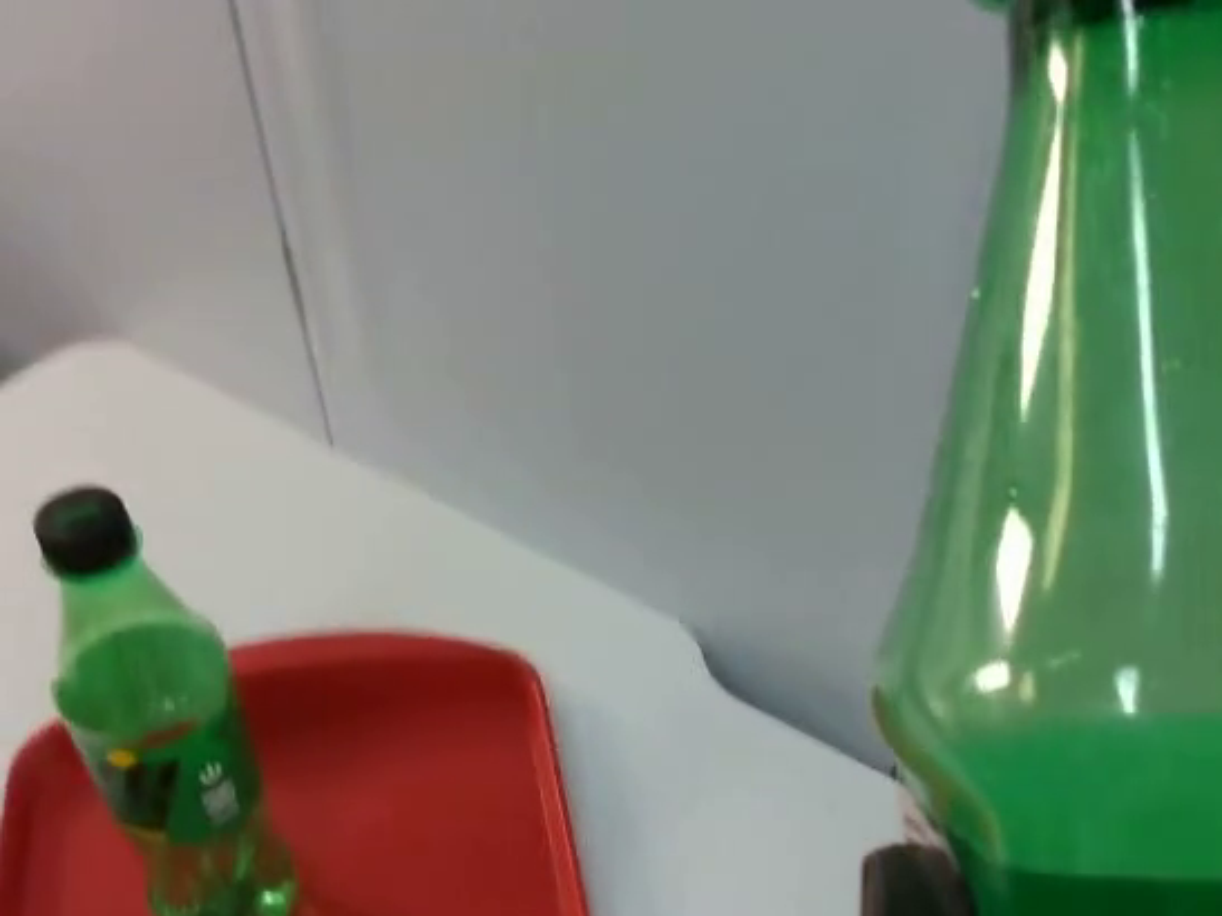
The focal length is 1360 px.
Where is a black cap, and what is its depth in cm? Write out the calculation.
Location: (86, 535)
Edge pixels: (67, 489), (100, 570)
Apparent span = √((100 - 67)² + (570 - 489)²) = 87 px
True span ≈ 3.1 cm
Depth = focal length · true span / apparent span = 1360 · 3.1 / 87 = 48.5 cm
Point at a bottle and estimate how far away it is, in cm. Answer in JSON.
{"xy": [146, 702], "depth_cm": 48.6}
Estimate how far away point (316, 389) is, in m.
0.81
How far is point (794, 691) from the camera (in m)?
0.73
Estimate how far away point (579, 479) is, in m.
0.72
